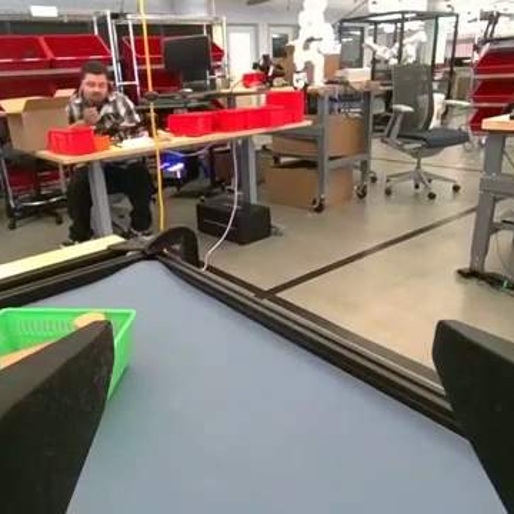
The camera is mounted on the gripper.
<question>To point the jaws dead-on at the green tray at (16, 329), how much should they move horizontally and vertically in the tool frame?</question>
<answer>23.6 cm left, 18.3 cm down</answer>
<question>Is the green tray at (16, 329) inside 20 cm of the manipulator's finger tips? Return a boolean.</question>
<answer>False</answer>
